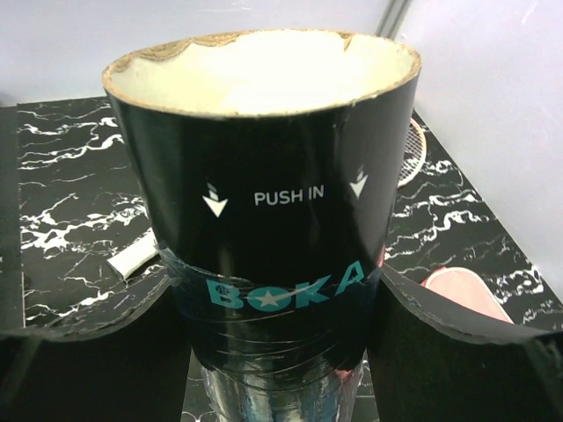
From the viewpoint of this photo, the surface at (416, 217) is 56.1 cm away.
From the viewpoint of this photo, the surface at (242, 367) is 8.9 cm away.
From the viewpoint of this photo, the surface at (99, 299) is 39.8 cm away.
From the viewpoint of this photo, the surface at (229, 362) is 9.0 cm away.
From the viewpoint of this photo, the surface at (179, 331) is 10.9 cm away.
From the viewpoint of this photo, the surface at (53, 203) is 44.9 cm away.
